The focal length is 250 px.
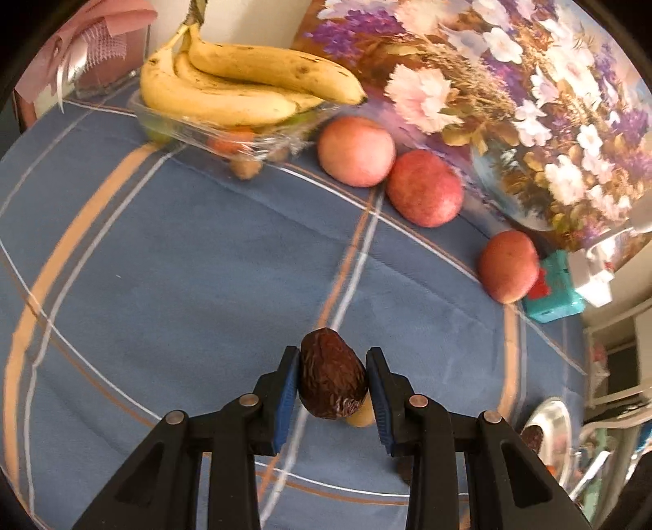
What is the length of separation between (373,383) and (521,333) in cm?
26.5

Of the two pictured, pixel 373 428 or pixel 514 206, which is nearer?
pixel 373 428

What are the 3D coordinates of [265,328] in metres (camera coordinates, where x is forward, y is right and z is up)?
(0.155, -0.041, -0.027)

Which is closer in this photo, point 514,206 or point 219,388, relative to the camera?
point 219,388

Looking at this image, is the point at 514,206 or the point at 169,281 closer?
the point at 169,281

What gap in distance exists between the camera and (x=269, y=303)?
16.2 cm

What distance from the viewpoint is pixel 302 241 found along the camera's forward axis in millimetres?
186

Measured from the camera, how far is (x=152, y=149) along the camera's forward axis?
16.9 centimetres

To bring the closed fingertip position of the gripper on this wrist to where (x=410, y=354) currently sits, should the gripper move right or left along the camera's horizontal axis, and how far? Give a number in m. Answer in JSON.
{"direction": "right", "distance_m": 0.063}

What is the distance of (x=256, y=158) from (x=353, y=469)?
229 millimetres

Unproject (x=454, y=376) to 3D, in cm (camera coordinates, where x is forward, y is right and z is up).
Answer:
(18.7, 10.8, -7.8)

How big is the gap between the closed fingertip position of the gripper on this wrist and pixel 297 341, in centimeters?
3.5

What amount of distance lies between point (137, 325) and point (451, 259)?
0.28m

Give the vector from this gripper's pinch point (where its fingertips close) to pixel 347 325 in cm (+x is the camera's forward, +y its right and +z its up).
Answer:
(4.3, 1.3, 0.7)

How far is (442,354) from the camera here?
0.625 ft

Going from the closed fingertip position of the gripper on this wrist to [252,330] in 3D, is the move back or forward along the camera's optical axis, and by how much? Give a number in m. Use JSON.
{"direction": "forward", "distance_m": 0.021}

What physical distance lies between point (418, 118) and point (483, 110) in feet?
0.24

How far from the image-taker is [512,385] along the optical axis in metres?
0.20

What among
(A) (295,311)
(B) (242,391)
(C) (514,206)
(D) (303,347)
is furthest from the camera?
(C) (514,206)

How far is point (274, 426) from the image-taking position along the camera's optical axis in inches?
2.69

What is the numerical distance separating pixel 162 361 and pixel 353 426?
5.20 inches

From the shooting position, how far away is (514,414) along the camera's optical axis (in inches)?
7.70

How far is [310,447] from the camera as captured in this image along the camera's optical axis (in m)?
0.14

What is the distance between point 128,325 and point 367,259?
184mm

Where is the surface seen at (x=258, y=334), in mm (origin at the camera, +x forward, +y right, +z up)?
(153, -46, -30)

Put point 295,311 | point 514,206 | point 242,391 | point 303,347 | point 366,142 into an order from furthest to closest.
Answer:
point 514,206 > point 366,142 > point 295,311 > point 242,391 > point 303,347

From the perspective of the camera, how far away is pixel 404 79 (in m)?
0.18
